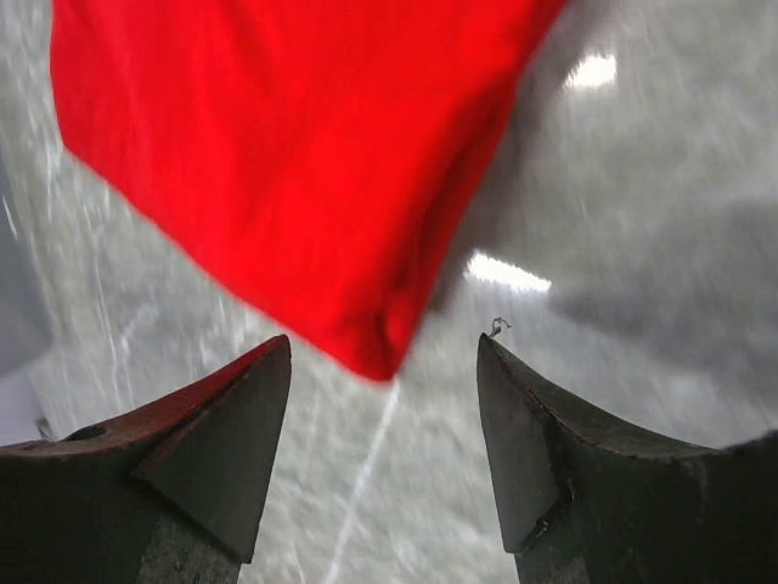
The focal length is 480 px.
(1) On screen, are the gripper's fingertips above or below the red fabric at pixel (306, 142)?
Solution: below
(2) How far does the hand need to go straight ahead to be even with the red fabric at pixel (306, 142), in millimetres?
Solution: 64
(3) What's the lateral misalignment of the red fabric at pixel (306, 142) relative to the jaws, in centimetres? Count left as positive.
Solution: 2.7
